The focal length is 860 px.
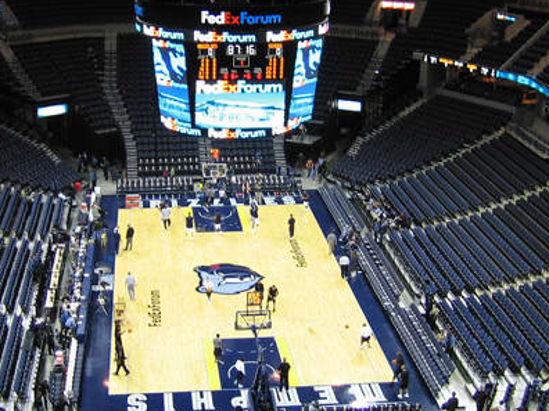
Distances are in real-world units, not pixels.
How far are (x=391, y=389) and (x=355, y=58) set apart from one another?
75.7 feet

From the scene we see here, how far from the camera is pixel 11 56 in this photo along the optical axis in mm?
40149

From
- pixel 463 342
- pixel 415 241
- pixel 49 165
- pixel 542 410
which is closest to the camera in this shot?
pixel 542 410

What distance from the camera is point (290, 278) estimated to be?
2857cm

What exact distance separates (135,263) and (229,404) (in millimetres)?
9118

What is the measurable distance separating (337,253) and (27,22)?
21568 millimetres

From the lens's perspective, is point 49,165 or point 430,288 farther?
point 49,165

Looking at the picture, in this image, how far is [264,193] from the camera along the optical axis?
36190mm

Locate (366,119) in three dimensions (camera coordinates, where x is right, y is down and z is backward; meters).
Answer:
(4.26, -3.98, -40.29)

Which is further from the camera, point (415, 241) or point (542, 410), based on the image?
point (415, 241)

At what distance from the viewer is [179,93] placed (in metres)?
24.5

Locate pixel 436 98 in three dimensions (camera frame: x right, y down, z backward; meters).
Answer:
(7.34, -4.85, -39.74)

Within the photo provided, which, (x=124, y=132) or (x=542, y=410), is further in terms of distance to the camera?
(x=124, y=132)

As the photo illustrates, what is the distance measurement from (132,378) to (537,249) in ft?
43.5

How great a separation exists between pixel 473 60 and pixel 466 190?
310 inches

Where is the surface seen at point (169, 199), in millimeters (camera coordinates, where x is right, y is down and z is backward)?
(-4337, -225, -35245)

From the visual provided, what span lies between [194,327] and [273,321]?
2.38m

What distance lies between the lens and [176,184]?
36.5 m

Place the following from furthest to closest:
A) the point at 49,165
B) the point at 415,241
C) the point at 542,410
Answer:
the point at 49,165 → the point at 415,241 → the point at 542,410

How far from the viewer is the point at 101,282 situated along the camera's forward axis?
27463 millimetres

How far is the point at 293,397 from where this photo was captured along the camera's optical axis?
21.9m

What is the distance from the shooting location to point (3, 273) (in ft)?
86.2

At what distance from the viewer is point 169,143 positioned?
1532 inches
